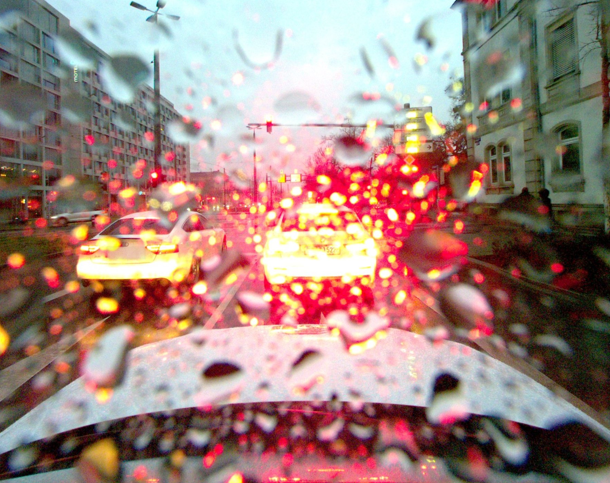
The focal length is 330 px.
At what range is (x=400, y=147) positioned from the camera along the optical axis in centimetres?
1603

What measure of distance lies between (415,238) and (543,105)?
7.14 metres

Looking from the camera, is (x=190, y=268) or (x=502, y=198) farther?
(x=502, y=198)

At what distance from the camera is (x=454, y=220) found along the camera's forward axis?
16.0 meters

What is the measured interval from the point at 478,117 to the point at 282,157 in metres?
53.4

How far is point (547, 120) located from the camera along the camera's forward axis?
12.7 m

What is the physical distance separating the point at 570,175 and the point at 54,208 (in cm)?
6644

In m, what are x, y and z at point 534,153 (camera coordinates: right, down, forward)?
(9.06, -3.46, 13.23)

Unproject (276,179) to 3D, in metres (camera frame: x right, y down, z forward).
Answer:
(-6.21, -12.90, 68.21)

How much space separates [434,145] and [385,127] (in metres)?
2.45

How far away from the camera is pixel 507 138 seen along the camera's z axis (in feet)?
48.9

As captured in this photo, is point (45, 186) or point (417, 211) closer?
point (417, 211)

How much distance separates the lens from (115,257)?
514cm

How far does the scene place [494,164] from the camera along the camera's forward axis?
16.7 meters

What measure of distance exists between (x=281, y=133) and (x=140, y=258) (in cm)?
6481

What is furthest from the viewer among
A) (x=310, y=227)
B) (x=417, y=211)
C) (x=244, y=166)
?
(x=244, y=166)

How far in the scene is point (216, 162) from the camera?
47.2 m

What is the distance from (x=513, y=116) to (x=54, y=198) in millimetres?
64333

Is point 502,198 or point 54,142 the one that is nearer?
point 502,198

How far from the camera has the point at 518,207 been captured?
579 inches

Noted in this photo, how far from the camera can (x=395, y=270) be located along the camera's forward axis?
4.95 metres

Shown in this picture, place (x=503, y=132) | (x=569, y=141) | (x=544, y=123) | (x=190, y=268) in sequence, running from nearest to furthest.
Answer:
(x=190, y=268), (x=569, y=141), (x=544, y=123), (x=503, y=132)

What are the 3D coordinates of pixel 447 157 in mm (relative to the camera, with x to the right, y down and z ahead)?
(6695, -3944, 15706)
